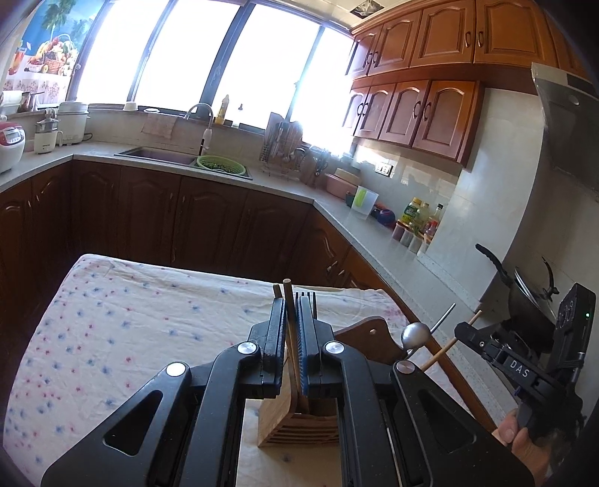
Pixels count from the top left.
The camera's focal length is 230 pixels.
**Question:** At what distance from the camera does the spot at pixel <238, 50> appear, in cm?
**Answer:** 130 centimeters

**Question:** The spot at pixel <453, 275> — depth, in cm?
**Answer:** 72 centimeters

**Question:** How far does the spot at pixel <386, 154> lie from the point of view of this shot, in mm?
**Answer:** 1525 millimeters

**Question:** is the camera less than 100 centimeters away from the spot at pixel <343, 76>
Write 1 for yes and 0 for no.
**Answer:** 0

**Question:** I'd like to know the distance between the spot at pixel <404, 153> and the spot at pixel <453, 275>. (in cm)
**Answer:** 86 centimeters

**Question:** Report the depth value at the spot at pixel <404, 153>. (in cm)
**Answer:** 122 centimeters

